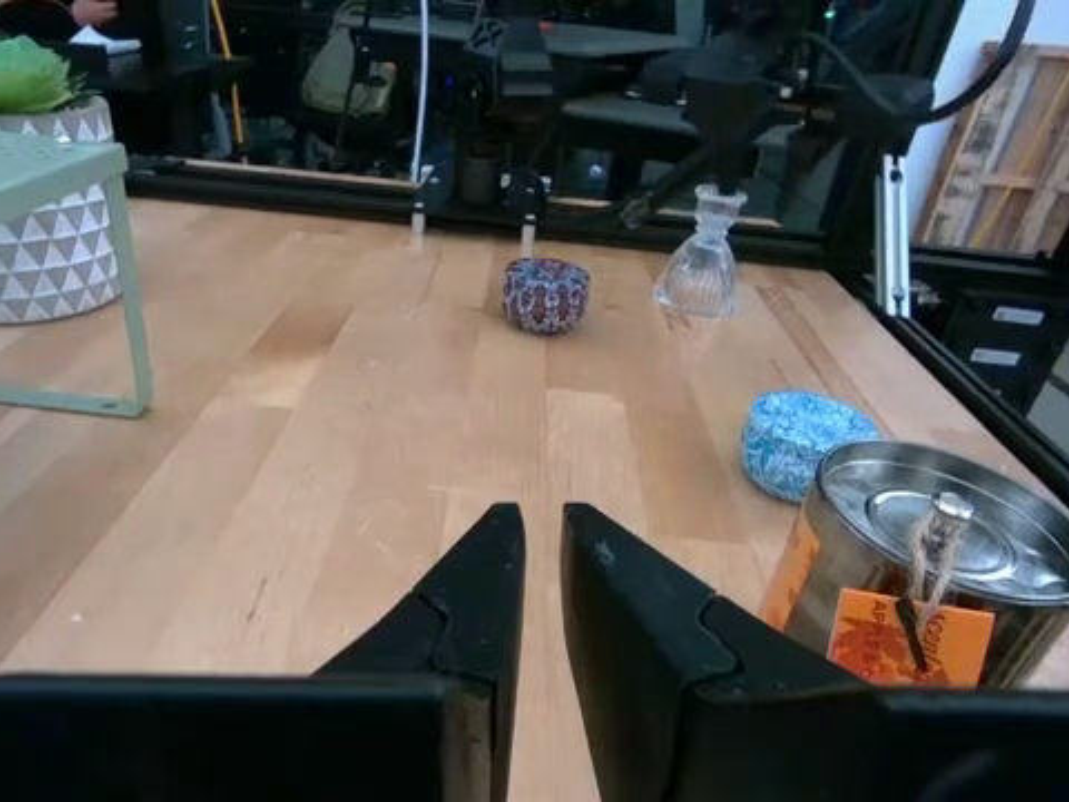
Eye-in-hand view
**Question:** When adding a border on one side to centre the wooden pallet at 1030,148, which side is left without a border, left or right?
**Answer:** Left

**Question:** Which half of the frame is the worse place to drop a tool that must not touch the part of the white patterned pot at 25,275, left or right?
**Answer:** Left

**Question:** After flipping this image so top swaps with bottom, is the wooden pallet on the left or right?
**Answer:** Right

